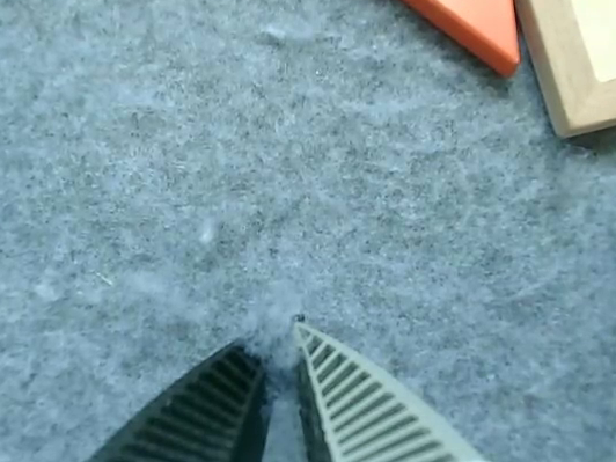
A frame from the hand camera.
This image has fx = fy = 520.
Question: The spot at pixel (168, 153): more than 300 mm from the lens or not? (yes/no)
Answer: No

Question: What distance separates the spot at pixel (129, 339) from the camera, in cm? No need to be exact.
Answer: The spot at pixel (129, 339) appears at a camera distance of 13 cm.

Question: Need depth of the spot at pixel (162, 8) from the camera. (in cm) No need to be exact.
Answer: The spot at pixel (162, 8) is at a depth of 15 cm.

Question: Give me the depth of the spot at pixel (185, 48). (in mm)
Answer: The spot at pixel (185, 48) lies at roughly 144 mm from the camera.

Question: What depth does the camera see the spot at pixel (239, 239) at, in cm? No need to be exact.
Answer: The spot at pixel (239, 239) has a depth from the camera of 14 cm.

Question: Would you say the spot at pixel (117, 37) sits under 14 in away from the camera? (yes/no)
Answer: Yes

